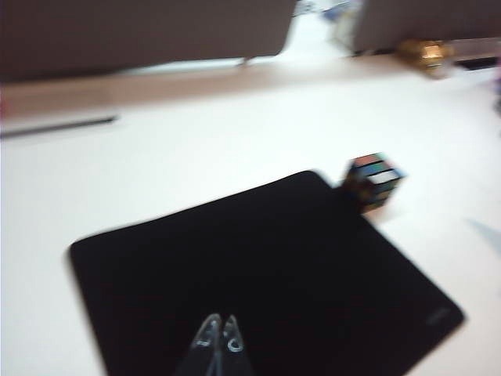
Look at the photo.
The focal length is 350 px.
[request] For the next grasp on the cube, shift left or shift right? Answer in a sentence.
[reply] In the photo, the cube is found to the right of the gripper.
[request] Suppose you drive the end effector forward by 200 millimeters. Would you still come up short of the cube? Return a boolean.
[reply] True
